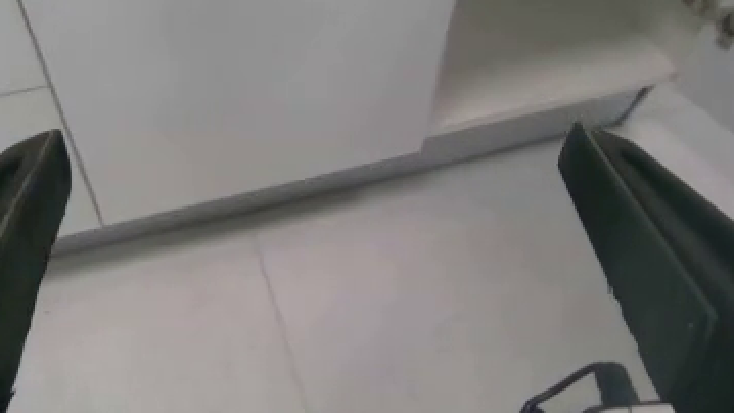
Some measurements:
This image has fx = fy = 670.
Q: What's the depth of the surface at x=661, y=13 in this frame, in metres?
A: Looks like 0.920 m.
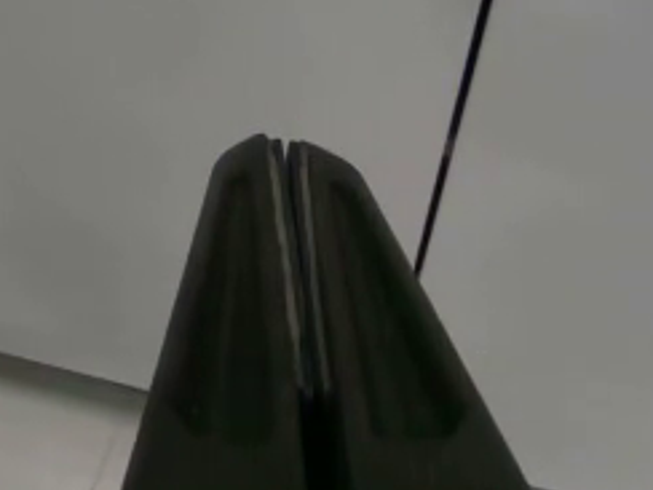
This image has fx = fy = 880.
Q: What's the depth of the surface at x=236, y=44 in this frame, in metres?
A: Looks like 0.406 m.
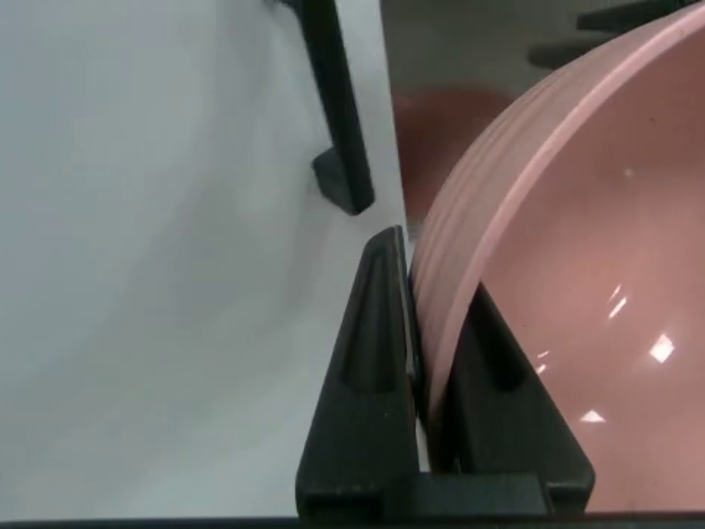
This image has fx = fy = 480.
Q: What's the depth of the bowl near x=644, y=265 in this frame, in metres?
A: Looks like 0.153 m.
